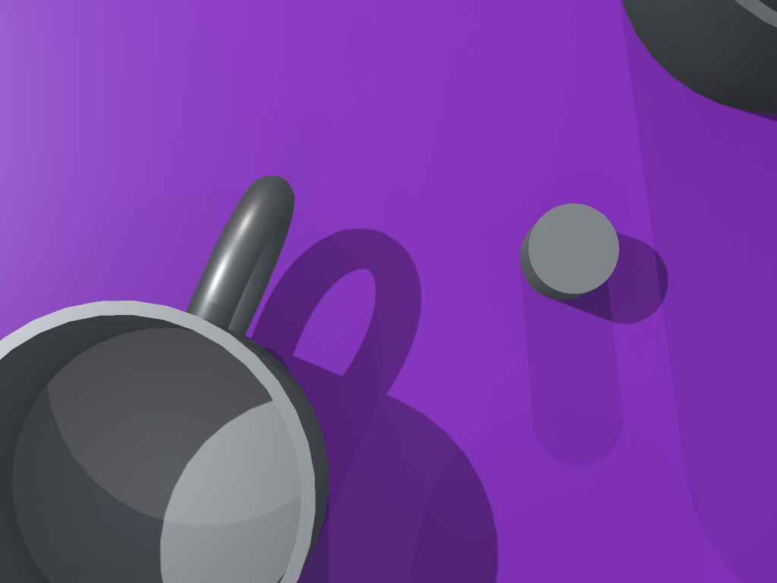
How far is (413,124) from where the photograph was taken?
0.449 m

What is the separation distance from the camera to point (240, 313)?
0.423 meters

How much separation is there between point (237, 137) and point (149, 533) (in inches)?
4.02

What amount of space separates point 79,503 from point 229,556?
0.040 meters

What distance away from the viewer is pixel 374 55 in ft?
1.476

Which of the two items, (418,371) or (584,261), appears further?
(418,371)

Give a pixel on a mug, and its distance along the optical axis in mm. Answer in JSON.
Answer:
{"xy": [162, 432], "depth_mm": 440}

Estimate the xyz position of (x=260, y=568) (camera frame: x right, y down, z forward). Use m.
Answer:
(-0.032, 0.069, 0.438)

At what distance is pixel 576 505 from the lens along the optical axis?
1.454 feet

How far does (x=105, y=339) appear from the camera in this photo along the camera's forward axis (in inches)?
17.32

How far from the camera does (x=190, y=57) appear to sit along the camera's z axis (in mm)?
450

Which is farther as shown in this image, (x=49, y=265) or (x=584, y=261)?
(x=49, y=265)

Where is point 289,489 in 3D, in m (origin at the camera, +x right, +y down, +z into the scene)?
(-0.025, 0.049, 0.439)

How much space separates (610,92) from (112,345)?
0.465ft

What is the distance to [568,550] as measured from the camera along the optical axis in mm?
442

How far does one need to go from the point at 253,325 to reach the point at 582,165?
0.306ft

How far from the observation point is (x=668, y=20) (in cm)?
41.5
